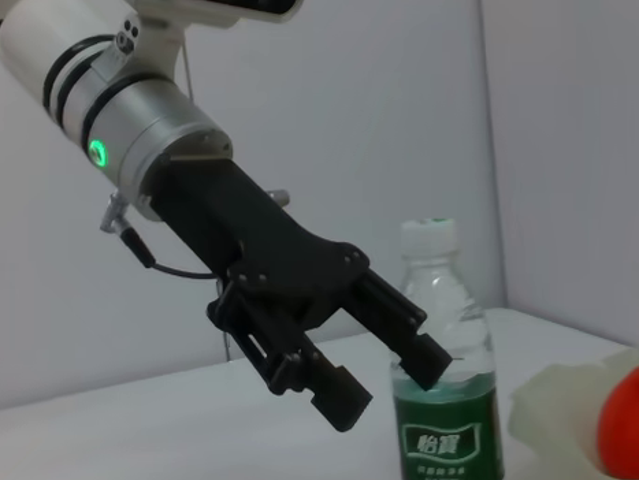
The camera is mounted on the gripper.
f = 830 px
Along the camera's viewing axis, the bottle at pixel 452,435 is 45.0 centimeters out.
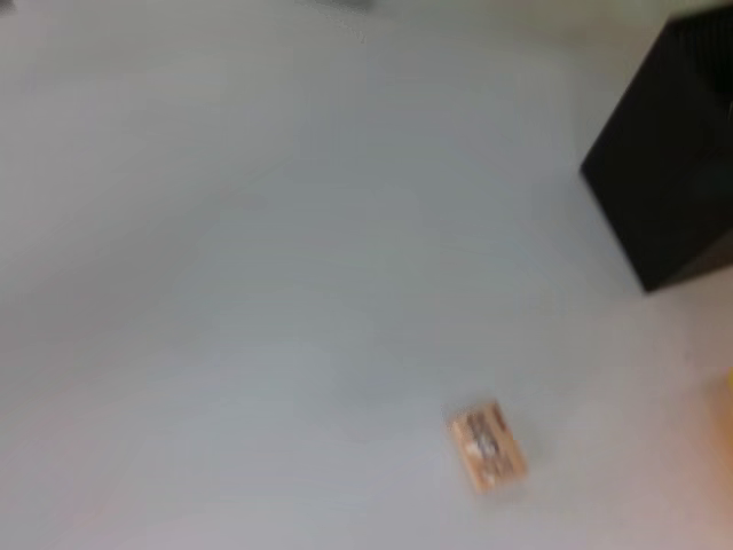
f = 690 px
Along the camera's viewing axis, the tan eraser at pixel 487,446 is 28.3 centimeters out.
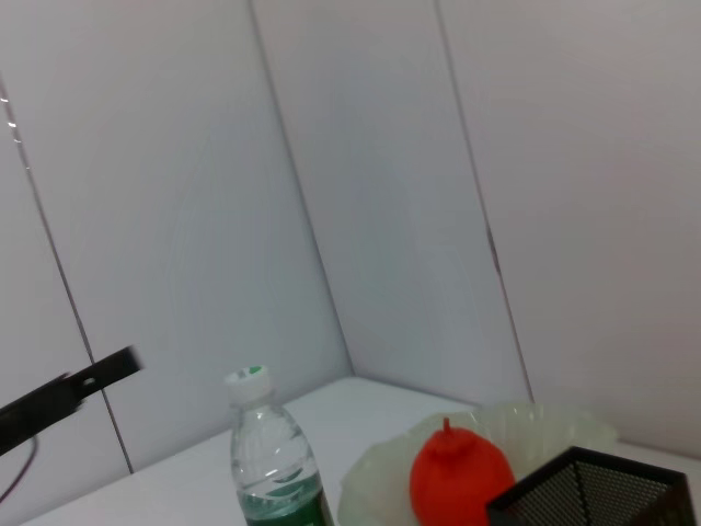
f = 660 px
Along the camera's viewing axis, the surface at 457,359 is 77.6 centimeters out.
